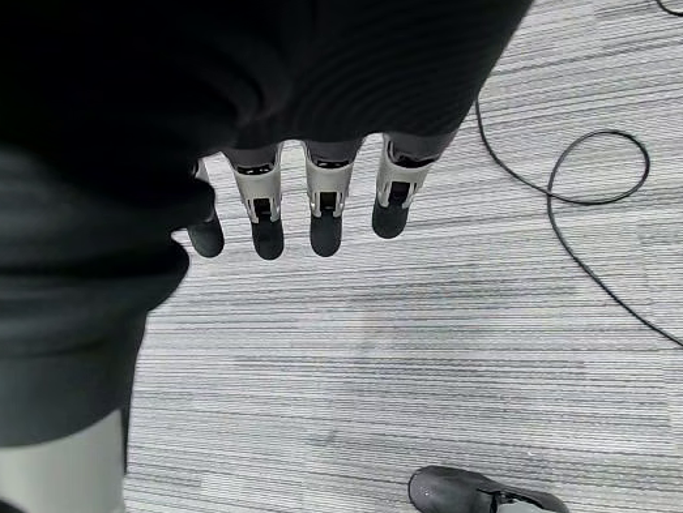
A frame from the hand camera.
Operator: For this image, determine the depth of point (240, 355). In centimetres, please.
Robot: 68.9 centimetres.
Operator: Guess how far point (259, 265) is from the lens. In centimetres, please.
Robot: 73.8 centimetres.
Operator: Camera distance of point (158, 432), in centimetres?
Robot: 68.6 centimetres.
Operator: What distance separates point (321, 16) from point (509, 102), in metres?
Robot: 0.756 metres.
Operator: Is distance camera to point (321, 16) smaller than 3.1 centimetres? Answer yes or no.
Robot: No.
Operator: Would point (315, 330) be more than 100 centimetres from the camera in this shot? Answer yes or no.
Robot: No.
